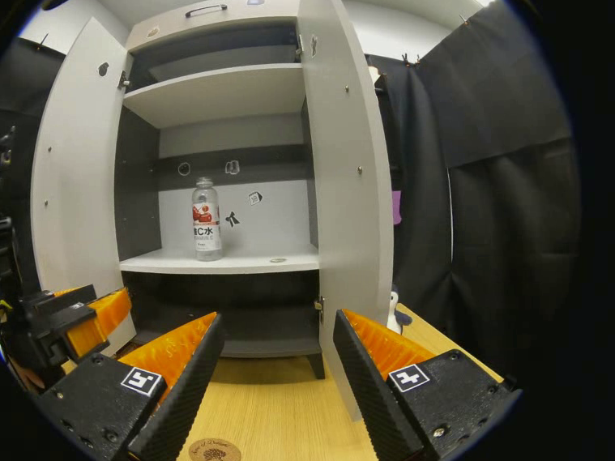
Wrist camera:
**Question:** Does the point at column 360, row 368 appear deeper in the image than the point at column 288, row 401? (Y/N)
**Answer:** N.

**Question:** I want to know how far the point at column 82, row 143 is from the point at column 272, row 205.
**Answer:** Around 22.3 inches.

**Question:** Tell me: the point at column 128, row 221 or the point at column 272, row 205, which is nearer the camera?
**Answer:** The point at column 128, row 221, by the look of it.

